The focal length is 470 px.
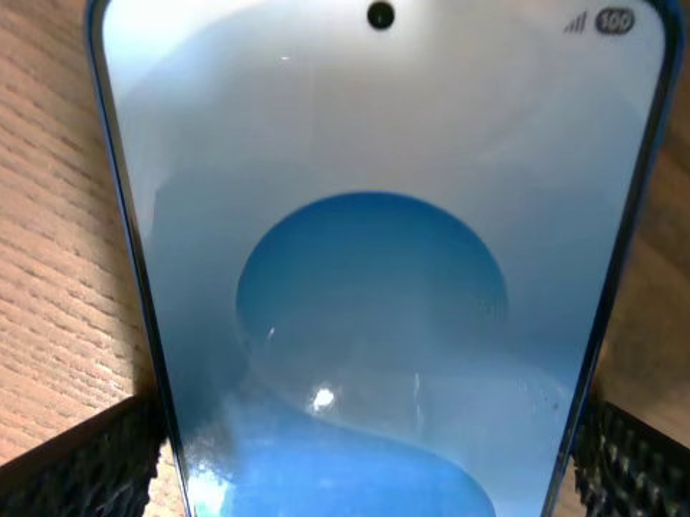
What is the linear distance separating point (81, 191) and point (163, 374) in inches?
1.32

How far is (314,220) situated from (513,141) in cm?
3.0

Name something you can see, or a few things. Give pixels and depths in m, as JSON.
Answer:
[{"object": "phone", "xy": [381, 287], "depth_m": 0.073}]

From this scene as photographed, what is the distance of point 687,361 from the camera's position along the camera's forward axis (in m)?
0.086

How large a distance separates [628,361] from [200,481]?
87 mm

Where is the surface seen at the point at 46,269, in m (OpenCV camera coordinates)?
(-0.053, 0.002, 0.086)

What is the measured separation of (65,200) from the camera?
8.0 cm

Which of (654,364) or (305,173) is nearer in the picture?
(305,173)

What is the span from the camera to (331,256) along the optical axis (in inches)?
2.78

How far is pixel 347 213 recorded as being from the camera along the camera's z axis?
0.221 feet

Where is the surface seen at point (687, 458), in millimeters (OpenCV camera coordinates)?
(50, 29, 65)

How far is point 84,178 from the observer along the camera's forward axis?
7.8cm

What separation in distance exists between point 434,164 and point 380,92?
1.2cm

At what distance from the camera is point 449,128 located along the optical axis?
0.062 metres

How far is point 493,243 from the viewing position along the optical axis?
2.69 inches

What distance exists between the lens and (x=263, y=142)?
0.064 metres

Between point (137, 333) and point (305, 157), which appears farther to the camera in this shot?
point (137, 333)
